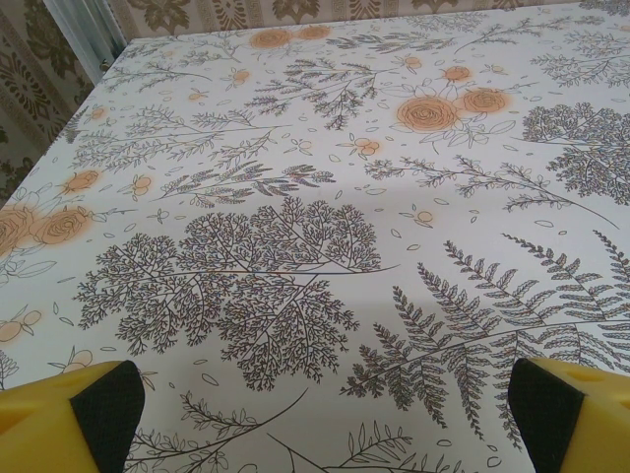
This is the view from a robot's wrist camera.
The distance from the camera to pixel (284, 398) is 15.3 cm.
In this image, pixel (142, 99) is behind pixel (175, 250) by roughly 10.6 cm.
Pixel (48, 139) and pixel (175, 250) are 26.2 cm apart.
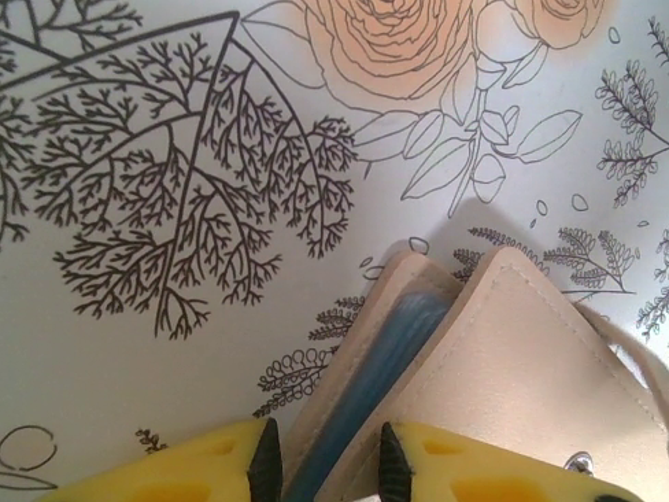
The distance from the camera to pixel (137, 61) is 6.9 cm.
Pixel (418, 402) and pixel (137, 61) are 7.2 cm apart.
